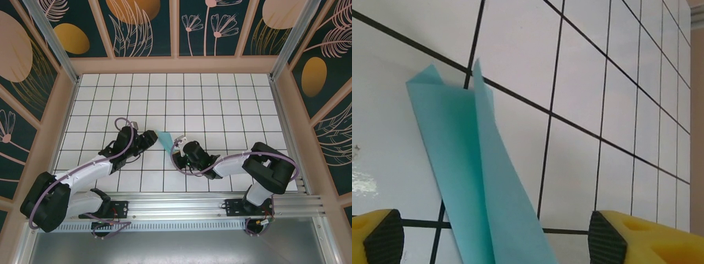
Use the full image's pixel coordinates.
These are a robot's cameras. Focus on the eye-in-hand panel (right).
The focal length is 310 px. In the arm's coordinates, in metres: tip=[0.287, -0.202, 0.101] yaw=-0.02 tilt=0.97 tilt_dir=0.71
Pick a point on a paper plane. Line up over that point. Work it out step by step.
Paper plane: pixel (478, 179)
Going straight down, the gripper lands at: (361, 193)
Gap right in the image: about 0.080 m
Gap up in the image: about 0.002 m
Image right, in the arm's axes = (cos(yaw), sin(yaw)) = (cos(-0.02), sin(-0.02)) = (1.000, -0.020)
Image up, in the arm's axes = (-sin(yaw), cos(yaw)) = (0.020, 1.000)
Move = gap right * image right + gap up * image up = 0.080 * (1.000, -0.020) + 0.002 * (0.020, 1.000) = (0.080, 0.000) m
Goal = tip + move = (0.287, -0.202) + (0.080, 0.000) = (0.367, -0.202) m
Length of the move = sqrt(0.080^2 + 0.000^2) = 0.080 m
Lined up before moving (within 0.02 m)? 0.080 >= 0.02, so no
